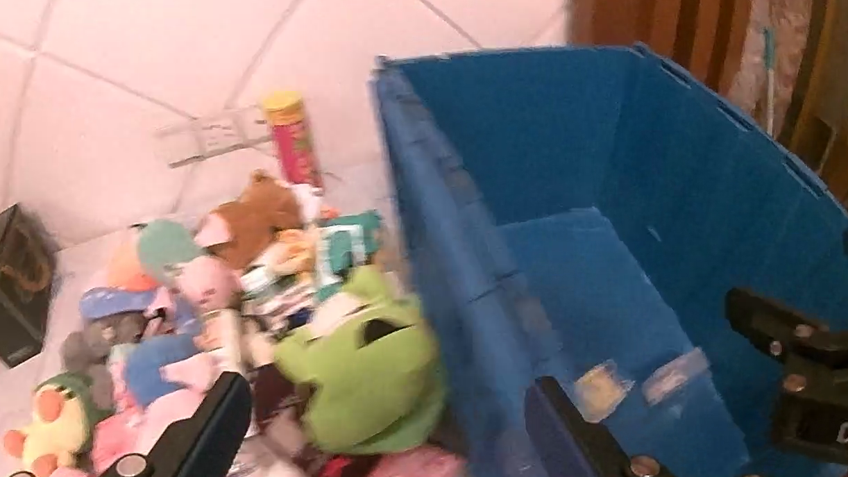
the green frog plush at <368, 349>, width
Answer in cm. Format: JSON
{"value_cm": 11.1}
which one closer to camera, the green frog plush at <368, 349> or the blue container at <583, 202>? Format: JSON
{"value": "green frog plush"}
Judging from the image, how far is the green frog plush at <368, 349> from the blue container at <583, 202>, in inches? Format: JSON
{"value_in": 20.7}
